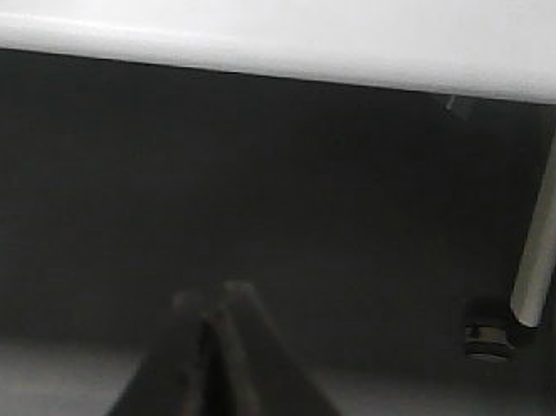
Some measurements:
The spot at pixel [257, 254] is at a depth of 108.2 centimetres.
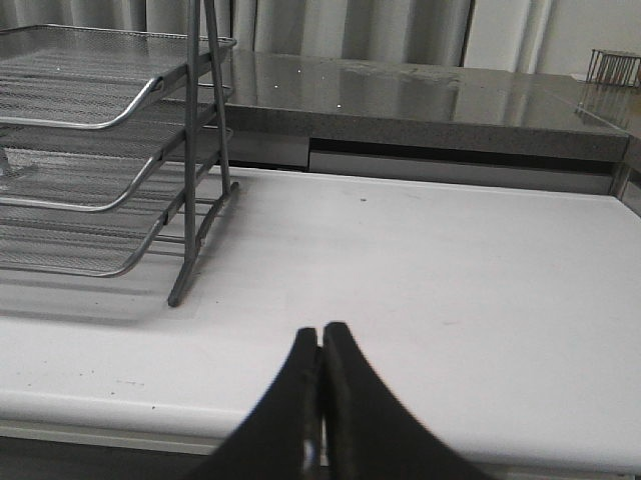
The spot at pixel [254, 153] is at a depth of 74.6 centimetres.
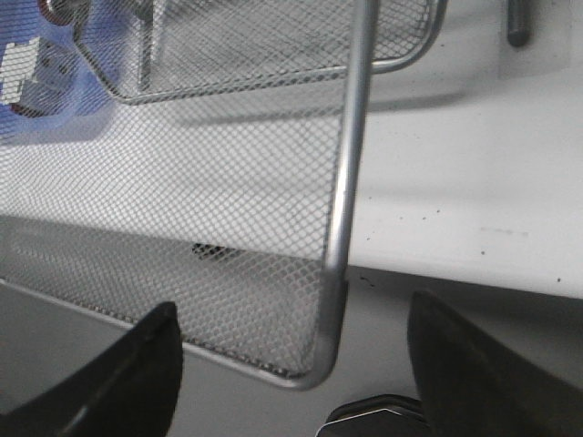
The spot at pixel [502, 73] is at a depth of 21.8 centimetres.
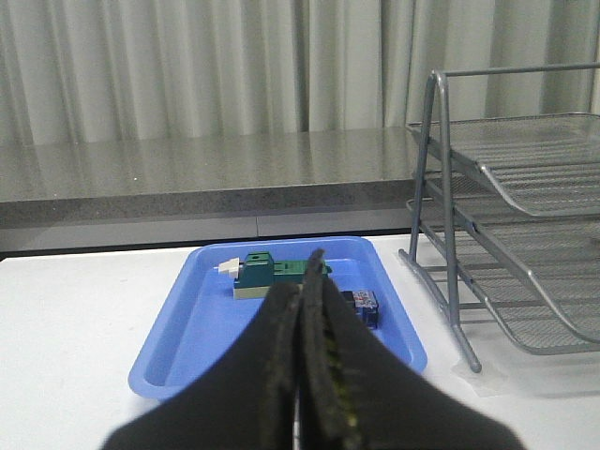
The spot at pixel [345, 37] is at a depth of 122.6 centimetres.
